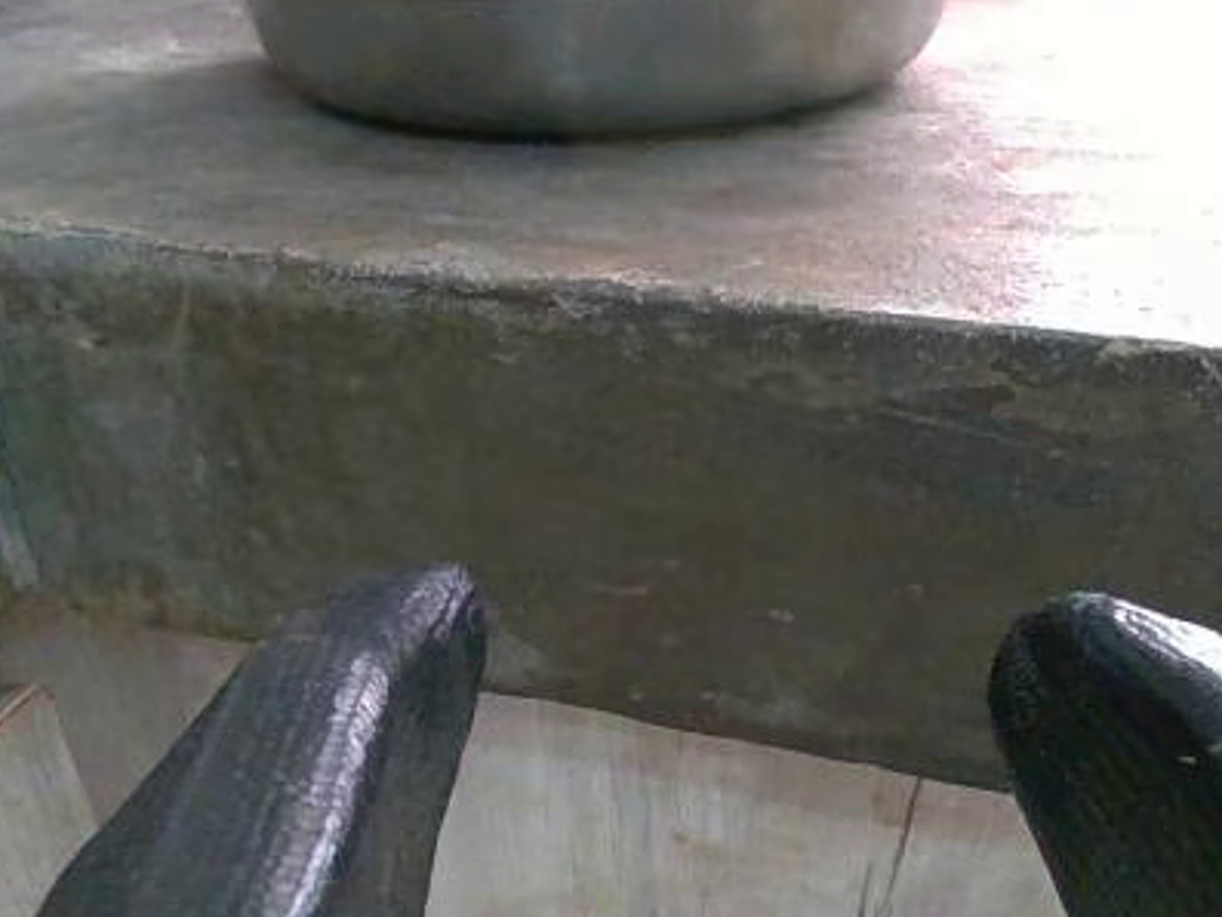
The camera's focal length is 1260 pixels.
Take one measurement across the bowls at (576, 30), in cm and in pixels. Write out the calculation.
Physical size: about 13.3 cm
Edges: (259, 40), (936, 19)
Apparent size = sqrt((936 - 259)^2 + (40 - 19)^2) = 677 px
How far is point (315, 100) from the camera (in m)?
0.253
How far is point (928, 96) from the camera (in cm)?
26.3
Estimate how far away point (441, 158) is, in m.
0.228
